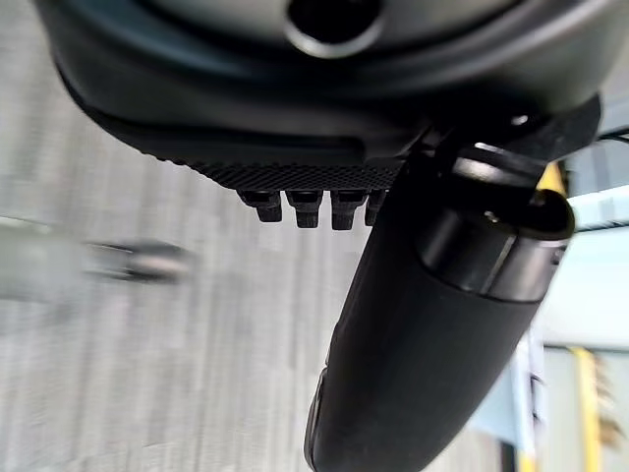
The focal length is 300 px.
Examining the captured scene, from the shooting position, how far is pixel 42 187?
0.445 m

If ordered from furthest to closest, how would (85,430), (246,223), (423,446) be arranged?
(246,223) > (85,430) > (423,446)

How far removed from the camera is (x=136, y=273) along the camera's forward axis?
1.764 feet

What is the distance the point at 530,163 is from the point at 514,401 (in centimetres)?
97.0

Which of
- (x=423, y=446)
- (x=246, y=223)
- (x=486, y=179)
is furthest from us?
(x=246, y=223)

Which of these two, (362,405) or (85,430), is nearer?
(362,405)

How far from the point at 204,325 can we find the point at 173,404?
0.502 ft

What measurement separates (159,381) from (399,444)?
622mm

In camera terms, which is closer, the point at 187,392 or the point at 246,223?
the point at 187,392

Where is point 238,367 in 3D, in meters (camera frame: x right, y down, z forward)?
(-0.208, 0.279, 0.699)

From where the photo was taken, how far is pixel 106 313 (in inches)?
19.70

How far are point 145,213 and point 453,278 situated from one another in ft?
2.031

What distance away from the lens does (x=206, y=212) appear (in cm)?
65.5

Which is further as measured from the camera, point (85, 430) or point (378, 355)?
point (85, 430)

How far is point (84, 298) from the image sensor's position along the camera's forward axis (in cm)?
47.8

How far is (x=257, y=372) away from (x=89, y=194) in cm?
51.8

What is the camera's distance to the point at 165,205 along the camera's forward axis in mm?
583

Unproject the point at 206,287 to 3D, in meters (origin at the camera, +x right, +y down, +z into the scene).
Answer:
(-0.261, 0.086, 0.648)

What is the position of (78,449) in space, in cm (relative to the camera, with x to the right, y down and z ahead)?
(-38.9, 31.5, 46.1)

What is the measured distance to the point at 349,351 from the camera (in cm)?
7.4

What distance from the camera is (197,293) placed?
0.630m

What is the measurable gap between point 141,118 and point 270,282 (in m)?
0.752

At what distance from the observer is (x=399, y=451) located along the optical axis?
0.078 meters
